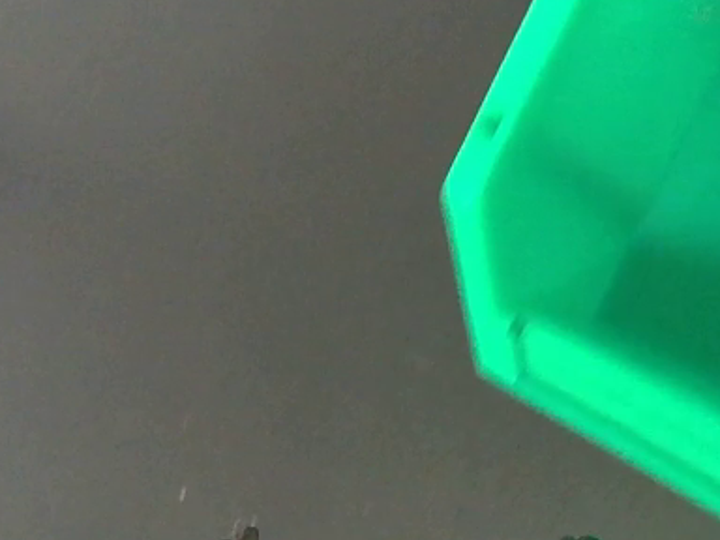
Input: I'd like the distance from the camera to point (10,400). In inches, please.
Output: 17.1
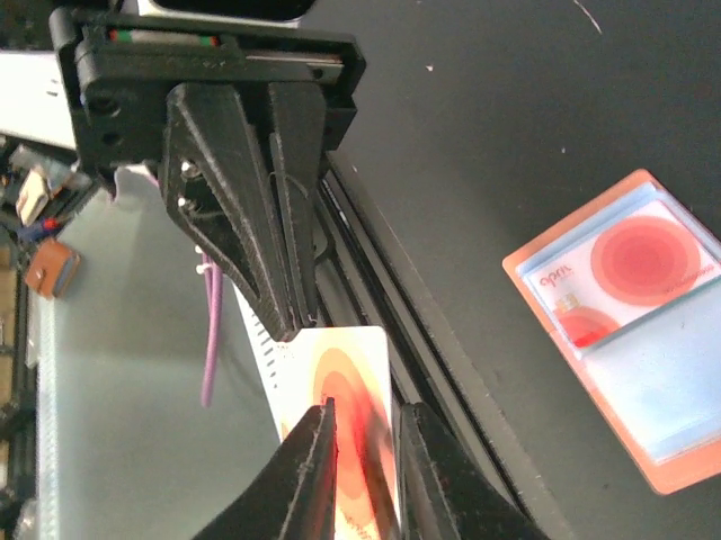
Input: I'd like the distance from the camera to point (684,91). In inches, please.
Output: 11.0
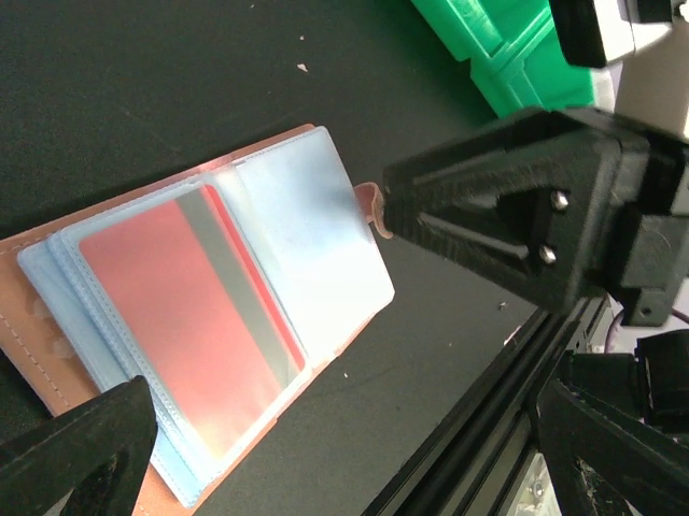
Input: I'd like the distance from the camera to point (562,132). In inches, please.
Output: 6.8
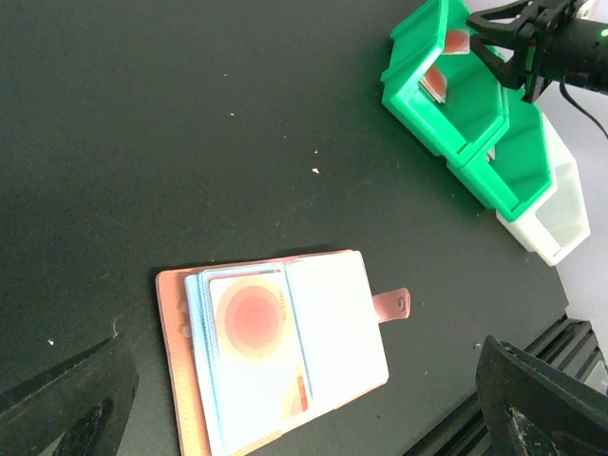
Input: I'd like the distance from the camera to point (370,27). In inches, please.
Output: 17.1
